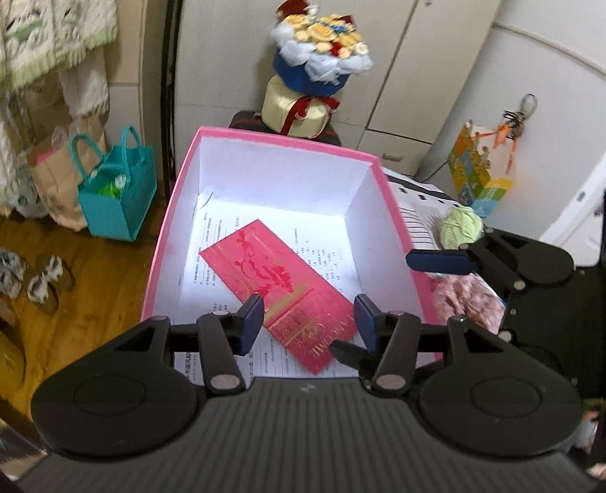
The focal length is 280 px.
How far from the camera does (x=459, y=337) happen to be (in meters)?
0.08

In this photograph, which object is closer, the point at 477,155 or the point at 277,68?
the point at 277,68

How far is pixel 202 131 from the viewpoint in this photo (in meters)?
0.27

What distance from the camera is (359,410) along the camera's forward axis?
0.160 feet

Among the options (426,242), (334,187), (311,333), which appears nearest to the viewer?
(311,333)

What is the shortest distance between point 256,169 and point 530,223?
798 mm

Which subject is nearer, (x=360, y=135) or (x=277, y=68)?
(x=277, y=68)

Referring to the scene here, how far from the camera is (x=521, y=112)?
658mm

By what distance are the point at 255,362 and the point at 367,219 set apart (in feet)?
0.66

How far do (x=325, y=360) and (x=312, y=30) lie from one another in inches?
25.65

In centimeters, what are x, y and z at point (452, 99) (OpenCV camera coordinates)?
(60.4, -55.4, 95.5)

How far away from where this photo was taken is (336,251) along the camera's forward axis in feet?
1.17

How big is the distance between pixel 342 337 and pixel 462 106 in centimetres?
111.1

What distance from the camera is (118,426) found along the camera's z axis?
38 mm

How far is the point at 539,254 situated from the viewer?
136 mm

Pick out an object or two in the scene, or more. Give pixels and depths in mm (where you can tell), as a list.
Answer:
- flower bouquet [322, 49]: 541 mm
- teal bag [117, 197]
- cream round box [292, 110]: 704 mm

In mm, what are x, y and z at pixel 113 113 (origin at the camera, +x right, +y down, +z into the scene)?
(-774, -485, 870)

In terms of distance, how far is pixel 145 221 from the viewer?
107.5 cm
